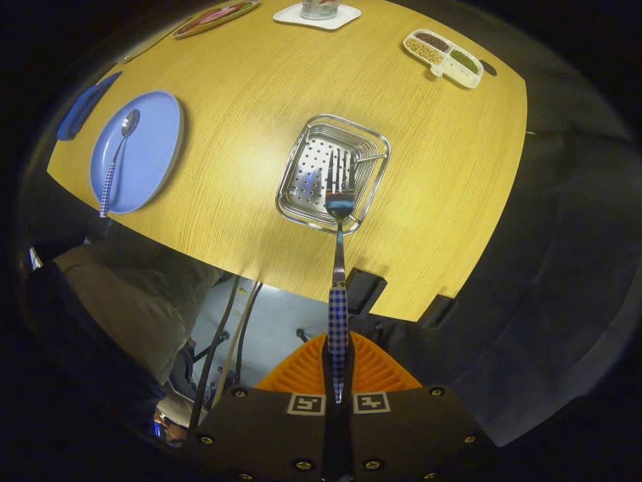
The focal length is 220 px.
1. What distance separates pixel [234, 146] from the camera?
The camera is separated from pixel [234, 146] by 9.5 inches.
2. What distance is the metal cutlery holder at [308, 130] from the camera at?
The range from the camera to the metal cutlery holder at [308, 130] is 9.5 inches.
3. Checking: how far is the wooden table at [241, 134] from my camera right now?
The wooden table at [241, 134] appears at a camera distance of 9.3 inches.
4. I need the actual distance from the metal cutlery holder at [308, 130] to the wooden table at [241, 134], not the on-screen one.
Between the metal cutlery holder at [308, 130] and the wooden table at [241, 134], the distance is 3.4 inches.
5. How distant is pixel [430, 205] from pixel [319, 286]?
Pixel [319, 286] and pixel [430, 205] sit about 8.6 inches from each other.
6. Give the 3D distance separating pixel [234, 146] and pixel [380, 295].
Pixel [234, 146] and pixel [380, 295] sit about 13.1 inches from each other.
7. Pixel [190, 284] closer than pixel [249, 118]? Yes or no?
no
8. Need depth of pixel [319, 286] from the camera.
The photo places pixel [319, 286] at a depth of 12.7 inches.
